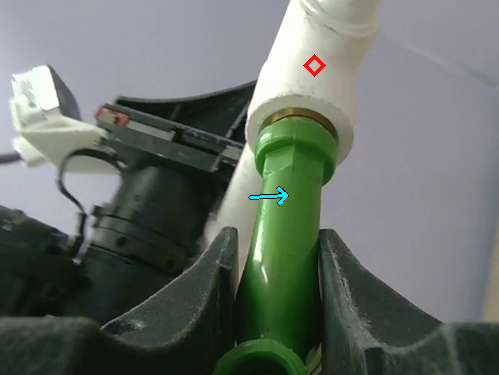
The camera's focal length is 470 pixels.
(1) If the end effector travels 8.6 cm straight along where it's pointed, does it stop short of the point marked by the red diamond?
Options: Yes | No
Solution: No
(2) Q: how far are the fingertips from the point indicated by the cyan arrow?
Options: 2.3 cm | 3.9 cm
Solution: 2.3 cm
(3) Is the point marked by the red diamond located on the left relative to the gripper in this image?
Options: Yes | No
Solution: No
